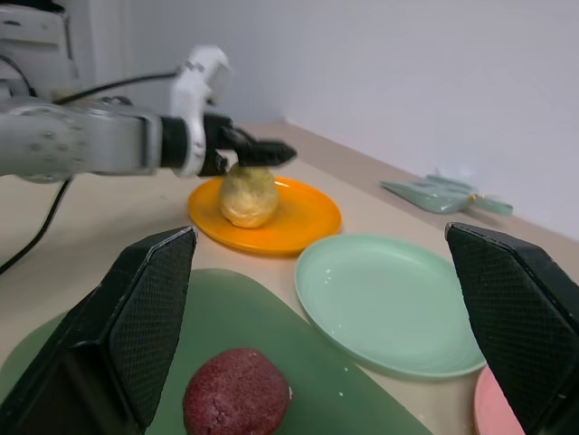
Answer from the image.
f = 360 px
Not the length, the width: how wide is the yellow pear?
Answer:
The estimated width of the yellow pear is 0.073 m.
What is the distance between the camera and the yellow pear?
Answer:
Measured from the camera, the yellow pear is 0.406 m away.
